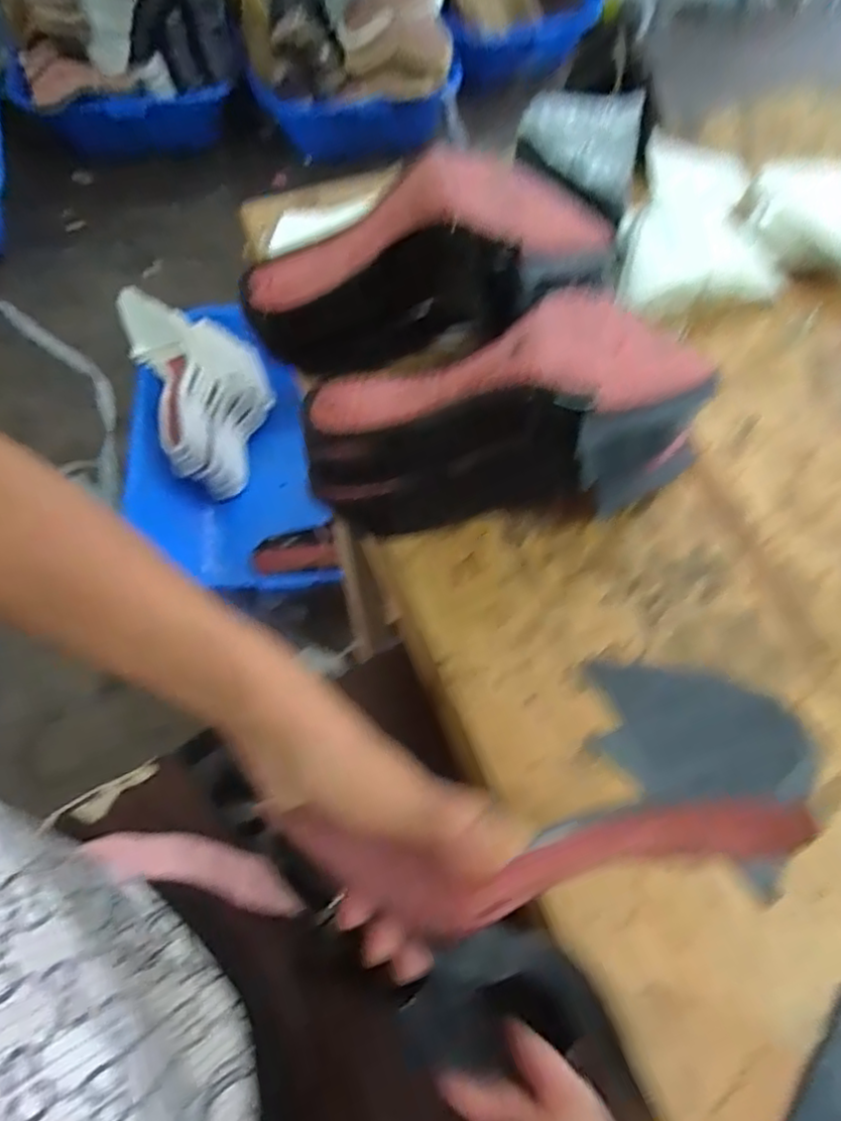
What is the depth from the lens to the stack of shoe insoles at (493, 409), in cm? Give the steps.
Opposite edges: (325, 504), (705, 357)
Real size across the line of sight ~ 27.2 cm
Size in the image = sqrt((705 - 325)**2 + (504 - 357)**2) = 407 px
Focal length ~ 650 px
Depth = focal length * real size / size in the image = 650 * 27.2 / 407 = 43.4 cm
